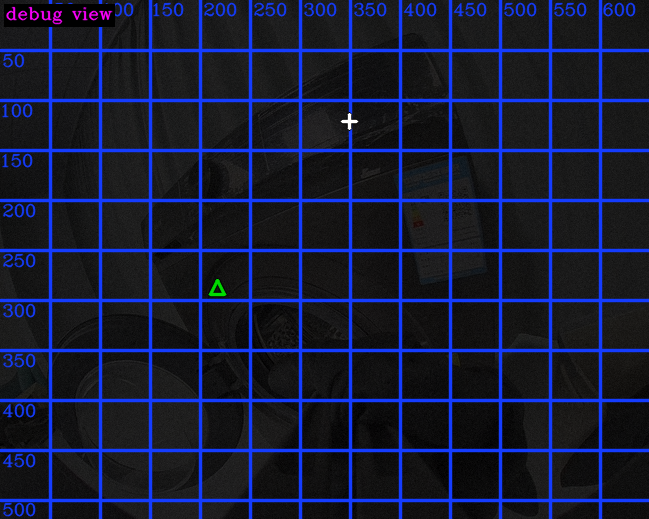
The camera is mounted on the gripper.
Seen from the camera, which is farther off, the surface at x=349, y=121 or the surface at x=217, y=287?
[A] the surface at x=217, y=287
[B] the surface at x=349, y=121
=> [A] the surface at x=217, y=287
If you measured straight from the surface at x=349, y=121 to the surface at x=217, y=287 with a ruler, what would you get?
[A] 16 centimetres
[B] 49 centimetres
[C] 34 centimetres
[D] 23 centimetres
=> [C] 34 centimetres
